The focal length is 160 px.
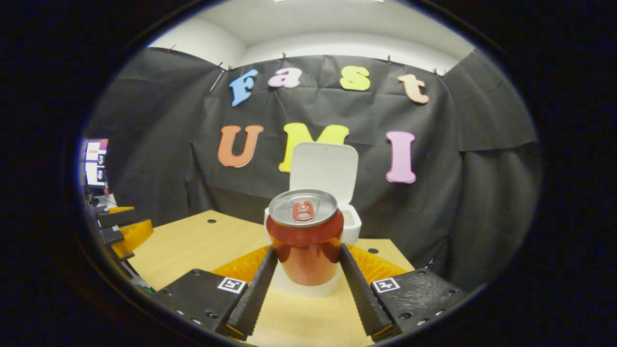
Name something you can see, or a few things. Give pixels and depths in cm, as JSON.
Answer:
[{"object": "white garbage bin", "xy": [354, 225], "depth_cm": 28.3}, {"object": "red pop can", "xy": [304, 241], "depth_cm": 9.9}]

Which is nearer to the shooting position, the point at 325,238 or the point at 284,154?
the point at 325,238

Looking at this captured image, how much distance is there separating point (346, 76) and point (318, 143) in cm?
71.9

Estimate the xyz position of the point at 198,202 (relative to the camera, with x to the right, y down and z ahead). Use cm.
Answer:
(-80.6, 18.9, 88.9)

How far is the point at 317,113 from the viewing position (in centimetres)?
77.6

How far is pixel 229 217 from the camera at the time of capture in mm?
837

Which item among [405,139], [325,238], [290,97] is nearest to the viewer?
[325,238]

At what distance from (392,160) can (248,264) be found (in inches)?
29.86

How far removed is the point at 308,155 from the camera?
1.441 ft

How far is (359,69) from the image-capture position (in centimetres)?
72.2

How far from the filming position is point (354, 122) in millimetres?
742

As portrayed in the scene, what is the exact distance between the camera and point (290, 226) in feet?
0.329

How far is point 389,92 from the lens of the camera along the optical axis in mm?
686

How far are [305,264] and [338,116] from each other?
0.812 metres

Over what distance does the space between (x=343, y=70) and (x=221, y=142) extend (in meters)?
0.960

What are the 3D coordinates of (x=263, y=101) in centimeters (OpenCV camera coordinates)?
(-29.8, -56.6, 83.7)

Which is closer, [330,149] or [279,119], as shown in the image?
[330,149]

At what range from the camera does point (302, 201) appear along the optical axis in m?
0.122
